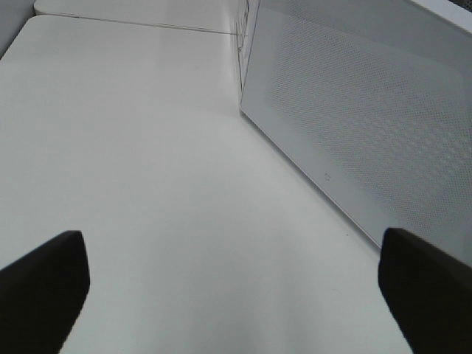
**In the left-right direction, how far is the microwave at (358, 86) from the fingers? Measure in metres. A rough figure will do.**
0.12 m right

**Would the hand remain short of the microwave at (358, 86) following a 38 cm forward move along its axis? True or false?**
false

